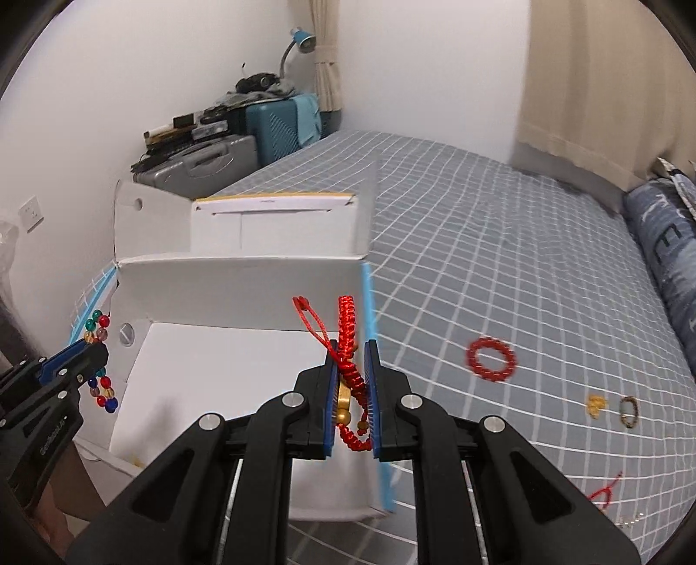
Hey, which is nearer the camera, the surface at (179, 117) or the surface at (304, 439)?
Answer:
The surface at (304, 439) is closer to the camera.
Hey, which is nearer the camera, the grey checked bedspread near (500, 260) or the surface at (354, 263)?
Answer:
The surface at (354, 263) is closer to the camera.
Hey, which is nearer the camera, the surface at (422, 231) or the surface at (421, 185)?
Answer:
The surface at (422, 231) is closer to the camera.
